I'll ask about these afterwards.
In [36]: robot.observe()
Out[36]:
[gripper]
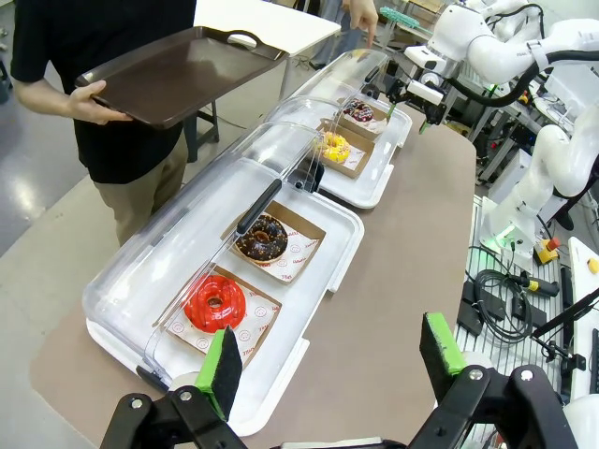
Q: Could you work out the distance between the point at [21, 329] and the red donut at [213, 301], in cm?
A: ~131.2 cm
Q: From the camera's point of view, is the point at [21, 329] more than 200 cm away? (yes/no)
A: no
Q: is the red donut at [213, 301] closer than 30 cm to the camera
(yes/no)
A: no
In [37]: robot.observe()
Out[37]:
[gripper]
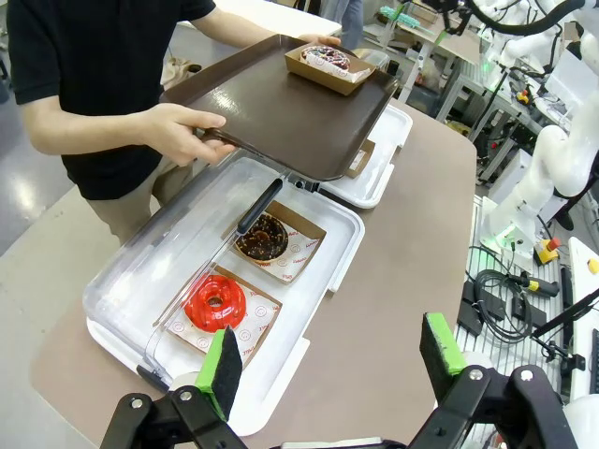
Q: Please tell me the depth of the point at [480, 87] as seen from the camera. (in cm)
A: 193.4 cm, roughly.
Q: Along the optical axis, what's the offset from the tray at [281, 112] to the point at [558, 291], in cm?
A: The point at [558, 291] sits 34.7 cm further back.
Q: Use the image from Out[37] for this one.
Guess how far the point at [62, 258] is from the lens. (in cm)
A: It's roughly 134.4 cm from the lens.
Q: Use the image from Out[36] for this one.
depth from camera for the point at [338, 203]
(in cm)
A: Roughly 66.8 cm.
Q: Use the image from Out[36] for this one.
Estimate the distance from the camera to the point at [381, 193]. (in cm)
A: The camera is 75.0 cm from the point at [381, 193].
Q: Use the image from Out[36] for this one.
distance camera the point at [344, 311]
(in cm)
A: Looks like 56.0 cm.
